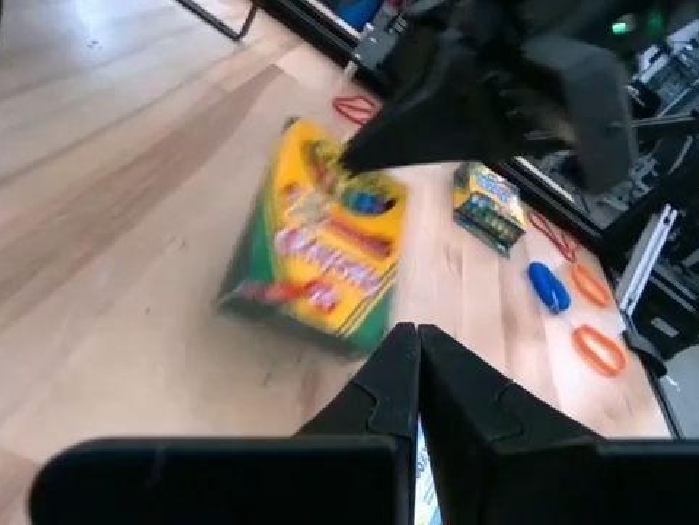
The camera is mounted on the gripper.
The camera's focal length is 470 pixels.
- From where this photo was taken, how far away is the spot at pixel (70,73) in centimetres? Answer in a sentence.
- In camera coordinates, the spot at pixel (70,73) has a depth of 28.6 cm.
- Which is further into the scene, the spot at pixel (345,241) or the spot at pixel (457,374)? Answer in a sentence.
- Of the pair the spot at pixel (345,241) and the spot at pixel (457,374), the one farther out is the spot at pixel (345,241).
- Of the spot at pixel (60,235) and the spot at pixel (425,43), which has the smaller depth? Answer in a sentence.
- Between the spot at pixel (60,235) and the spot at pixel (425,43), the one closer to the camera is the spot at pixel (60,235).
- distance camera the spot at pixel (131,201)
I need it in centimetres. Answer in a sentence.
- The distance between the lens and the spot at pixel (131,201) is 24.4 cm.
